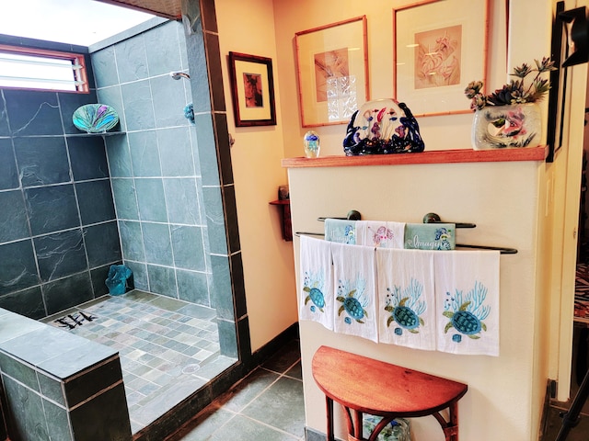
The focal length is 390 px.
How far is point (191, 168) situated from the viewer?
3051 millimetres

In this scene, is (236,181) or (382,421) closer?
(382,421)

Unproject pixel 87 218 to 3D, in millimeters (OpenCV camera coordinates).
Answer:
(-1839, -20, 3475)

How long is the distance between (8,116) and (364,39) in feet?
8.77

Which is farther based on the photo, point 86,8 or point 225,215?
point 86,8

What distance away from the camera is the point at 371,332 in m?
1.43

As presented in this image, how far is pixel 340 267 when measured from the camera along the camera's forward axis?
4.76ft

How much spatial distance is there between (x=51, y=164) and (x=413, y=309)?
3.15 meters

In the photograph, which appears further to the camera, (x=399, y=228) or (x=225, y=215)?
(x=225, y=215)

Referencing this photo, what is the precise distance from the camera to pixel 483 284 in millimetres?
1204

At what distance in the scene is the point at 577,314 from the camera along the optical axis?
2.16 meters

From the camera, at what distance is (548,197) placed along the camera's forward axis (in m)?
1.48

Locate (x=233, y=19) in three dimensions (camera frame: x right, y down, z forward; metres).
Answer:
(-0.34, -1.11, 2.16)

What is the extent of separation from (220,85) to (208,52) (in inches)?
6.7

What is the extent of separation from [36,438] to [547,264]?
226 centimetres

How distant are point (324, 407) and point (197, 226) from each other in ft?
6.09

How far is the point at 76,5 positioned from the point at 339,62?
176 cm

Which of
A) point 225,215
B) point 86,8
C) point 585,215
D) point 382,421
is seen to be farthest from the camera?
point 585,215

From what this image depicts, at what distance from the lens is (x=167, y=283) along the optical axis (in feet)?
11.4

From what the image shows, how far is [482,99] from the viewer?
3.88 feet

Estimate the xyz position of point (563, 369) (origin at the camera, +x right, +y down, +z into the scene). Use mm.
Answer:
(1332, 740, 1932)

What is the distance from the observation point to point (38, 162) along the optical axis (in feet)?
10.3

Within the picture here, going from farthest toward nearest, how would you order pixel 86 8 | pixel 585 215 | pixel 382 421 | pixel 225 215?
pixel 585 215, pixel 86 8, pixel 225 215, pixel 382 421
